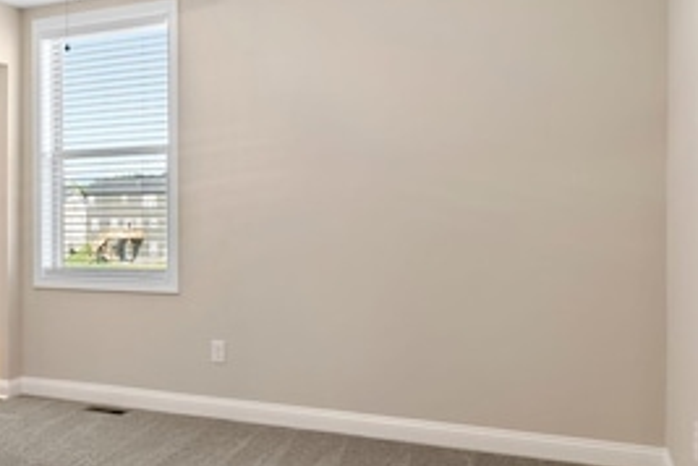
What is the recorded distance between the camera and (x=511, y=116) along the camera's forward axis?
3831mm

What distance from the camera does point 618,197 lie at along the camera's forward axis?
374 cm

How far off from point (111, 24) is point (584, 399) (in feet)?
10.8

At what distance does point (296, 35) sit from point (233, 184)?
0.89 m

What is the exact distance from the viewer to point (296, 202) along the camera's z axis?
4071mm

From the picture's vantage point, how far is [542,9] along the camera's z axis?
3793 mm

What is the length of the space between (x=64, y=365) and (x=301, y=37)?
2486 millimetres

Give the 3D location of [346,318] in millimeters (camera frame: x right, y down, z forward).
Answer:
(-54, 450, 4018)

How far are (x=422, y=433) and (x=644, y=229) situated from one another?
142 centimetres

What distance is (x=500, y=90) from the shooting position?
3837 millimetres

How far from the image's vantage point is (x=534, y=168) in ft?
12.5

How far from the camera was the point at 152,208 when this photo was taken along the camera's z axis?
431cm

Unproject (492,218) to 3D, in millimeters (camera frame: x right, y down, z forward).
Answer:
(648, -75, 3858)

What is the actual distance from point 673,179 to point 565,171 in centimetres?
44

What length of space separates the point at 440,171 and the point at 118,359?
7.17 feet

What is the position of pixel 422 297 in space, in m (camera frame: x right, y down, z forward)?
(0.32, 0.32, 3.94)

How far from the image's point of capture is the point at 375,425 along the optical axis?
13.1 feet

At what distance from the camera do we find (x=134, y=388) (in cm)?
430
